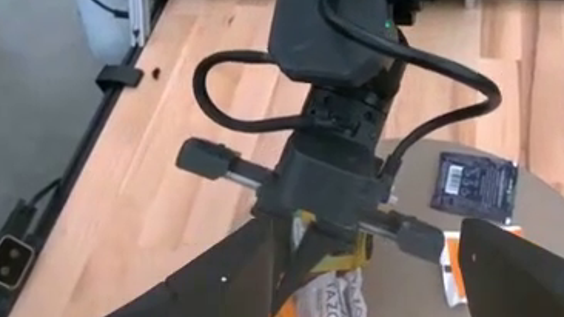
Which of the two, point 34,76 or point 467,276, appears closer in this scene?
point 467,276

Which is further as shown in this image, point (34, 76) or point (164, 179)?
point (34, 76)

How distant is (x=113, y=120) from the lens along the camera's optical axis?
2.033 ft

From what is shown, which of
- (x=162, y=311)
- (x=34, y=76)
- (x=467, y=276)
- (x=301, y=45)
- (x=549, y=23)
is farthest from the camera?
(x=34, y=76)

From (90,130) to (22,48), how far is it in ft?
5.565

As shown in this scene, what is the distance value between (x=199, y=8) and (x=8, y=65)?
1.634 m

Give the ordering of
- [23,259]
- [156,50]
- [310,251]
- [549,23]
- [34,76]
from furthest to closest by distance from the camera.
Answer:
[34,76] → [156,50] → [549,23] → [23,259] → [310,251]

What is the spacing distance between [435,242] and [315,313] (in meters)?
0.117

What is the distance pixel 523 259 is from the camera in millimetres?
80

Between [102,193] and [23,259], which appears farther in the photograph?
[102,193]

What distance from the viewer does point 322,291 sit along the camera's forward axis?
1.270 feet

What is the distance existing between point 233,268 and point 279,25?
19.8cm

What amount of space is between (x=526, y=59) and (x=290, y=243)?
380 mm

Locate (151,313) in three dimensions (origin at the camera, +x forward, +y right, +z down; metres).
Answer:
(0.065, -0.016, 0.020)

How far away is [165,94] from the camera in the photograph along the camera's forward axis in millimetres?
625

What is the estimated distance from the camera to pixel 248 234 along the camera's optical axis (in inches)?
3.76

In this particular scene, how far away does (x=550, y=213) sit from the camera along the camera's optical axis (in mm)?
440

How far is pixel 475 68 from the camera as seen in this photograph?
1.797 feet

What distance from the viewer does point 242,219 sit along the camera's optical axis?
50.9 cm

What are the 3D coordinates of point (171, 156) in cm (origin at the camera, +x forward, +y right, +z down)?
(57.2, -12.2, -0.3)

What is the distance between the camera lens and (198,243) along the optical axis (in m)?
0.505

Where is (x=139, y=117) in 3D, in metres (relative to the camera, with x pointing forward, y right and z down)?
(0.614, -0.169, -0.049)

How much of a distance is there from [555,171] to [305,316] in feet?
0.919
